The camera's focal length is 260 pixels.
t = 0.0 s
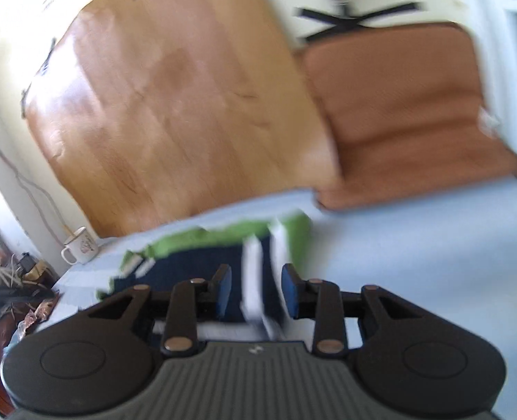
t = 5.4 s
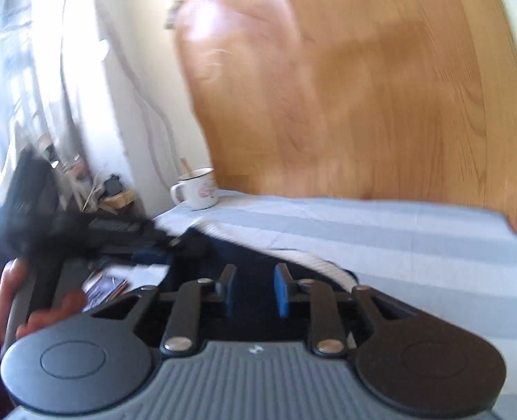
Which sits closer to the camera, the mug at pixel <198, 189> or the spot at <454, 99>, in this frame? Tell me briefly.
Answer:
Closer: the spot at <454, 99>
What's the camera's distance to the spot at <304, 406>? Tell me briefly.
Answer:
Depth: 3.7 cm.
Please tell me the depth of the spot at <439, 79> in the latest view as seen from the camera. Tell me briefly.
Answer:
About 25.6 cm from the camera.
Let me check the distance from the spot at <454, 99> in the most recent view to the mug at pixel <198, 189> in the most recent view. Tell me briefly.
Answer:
Somewhere around 50.1 cm.
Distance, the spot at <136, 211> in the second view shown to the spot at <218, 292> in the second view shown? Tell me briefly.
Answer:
74.3 cm or so.
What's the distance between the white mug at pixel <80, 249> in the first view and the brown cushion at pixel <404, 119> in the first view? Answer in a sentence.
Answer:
They're about 77.6 cm apart.
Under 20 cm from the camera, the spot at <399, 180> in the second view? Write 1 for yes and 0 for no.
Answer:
0
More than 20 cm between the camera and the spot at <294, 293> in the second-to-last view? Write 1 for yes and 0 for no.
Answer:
0
